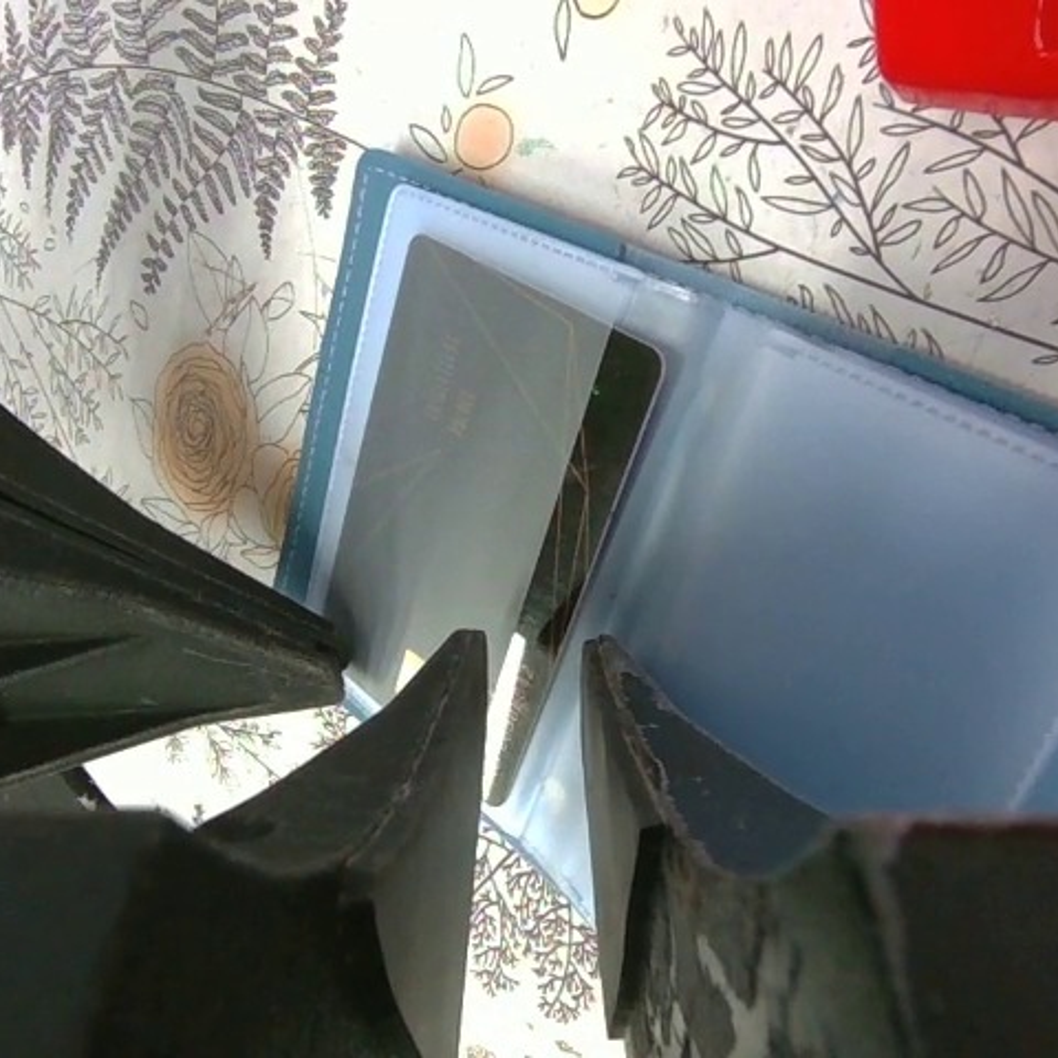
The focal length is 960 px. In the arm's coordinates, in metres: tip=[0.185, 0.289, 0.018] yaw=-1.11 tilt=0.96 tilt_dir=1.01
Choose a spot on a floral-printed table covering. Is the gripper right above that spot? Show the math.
Floral-printed table covering: pixel (71, 159)
Spot straight below the gripper: (549, 652)
Gap right in the picture ≈ -0.154 m
Gap up in the picture ≈ 0.106 m
Picture right, in the arm's axes = (cos(yaw), sin(yaw)) = (cos(-1.11), sin(-1.11)) = (0.445, -0.896)
Picture up, in the arm's axes = (-sin(yaw), cos(yaw)) = (0.896, 0.445)
Move = gap right * picture right + gap up * picture up = -0.154 * (0.445, -0.896) + 0.106 * (0.896, 0.445) = (0.026, 0.185) m
Target = tip + move = (0.185, 0.289) + (0.026, 0.185) = (0.211, 0.474) m
Length of the move = sqrt(0.026^2 + 0.185^2) = 0.187 m
Lined up (within 0.02 m)? 0.187 >= 0.02, so no
